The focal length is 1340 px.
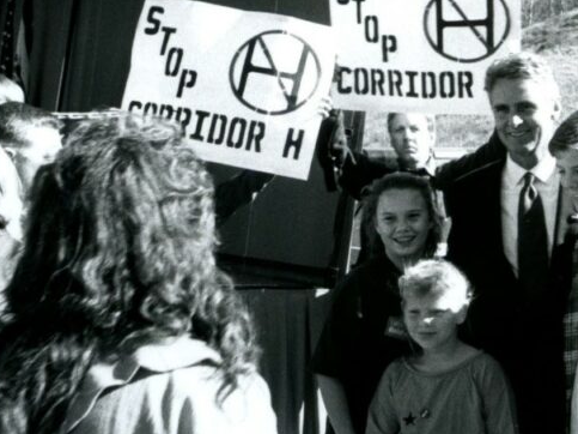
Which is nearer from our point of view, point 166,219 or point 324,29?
point 166,219

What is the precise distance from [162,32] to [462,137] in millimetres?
9889

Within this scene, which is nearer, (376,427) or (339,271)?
(376,427)

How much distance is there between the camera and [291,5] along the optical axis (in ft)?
17.4

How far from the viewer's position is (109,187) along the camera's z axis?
1765 mm

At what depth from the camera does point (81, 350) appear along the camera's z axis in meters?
1.69

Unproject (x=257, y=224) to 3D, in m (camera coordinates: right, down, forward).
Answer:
(-0.12, 0.03, 5.34)

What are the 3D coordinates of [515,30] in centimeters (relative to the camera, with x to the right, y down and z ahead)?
(68, -56, 398)

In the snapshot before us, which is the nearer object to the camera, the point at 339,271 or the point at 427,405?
the point at 427,405

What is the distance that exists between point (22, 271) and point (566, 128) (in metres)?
1.90

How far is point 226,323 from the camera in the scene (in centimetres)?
177

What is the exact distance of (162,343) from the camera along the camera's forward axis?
1.72 metres

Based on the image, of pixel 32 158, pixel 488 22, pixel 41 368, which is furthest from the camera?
pixel 488 22

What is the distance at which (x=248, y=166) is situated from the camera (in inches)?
163

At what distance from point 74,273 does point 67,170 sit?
15cm

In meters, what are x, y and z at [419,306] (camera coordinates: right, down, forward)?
(0.33, 0.23, 3.42)

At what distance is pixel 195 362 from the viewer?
1.71m

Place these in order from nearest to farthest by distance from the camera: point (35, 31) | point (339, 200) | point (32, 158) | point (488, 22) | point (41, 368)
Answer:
point (41, 368)
point (32, 158)
point (488, 22)
point (339, 200)
point (35, 31)

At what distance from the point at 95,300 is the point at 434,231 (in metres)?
2.08

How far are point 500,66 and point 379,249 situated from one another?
63 cm

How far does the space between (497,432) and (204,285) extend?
1762 mm

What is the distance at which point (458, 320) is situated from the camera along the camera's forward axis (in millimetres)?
3442

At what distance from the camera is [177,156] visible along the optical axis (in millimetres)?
1839
